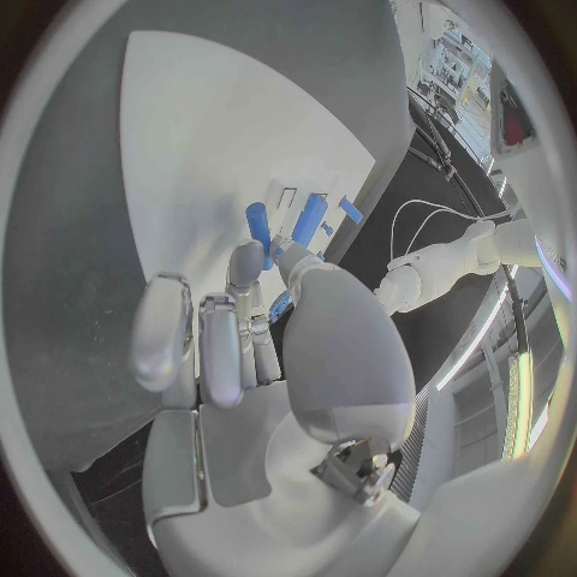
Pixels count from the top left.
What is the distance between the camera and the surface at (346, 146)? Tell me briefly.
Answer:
It's 0.170m away.
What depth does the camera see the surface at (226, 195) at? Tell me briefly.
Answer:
It's about 0.105m away.
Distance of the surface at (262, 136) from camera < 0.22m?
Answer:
yes
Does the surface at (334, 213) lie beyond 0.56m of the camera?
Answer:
no
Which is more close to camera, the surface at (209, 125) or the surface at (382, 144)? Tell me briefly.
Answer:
The closer one is the surface at (209, 125).
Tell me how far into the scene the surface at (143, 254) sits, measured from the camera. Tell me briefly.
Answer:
Its depth is about 0.082m.
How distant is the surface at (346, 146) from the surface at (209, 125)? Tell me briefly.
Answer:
That's roughly 0.178m.
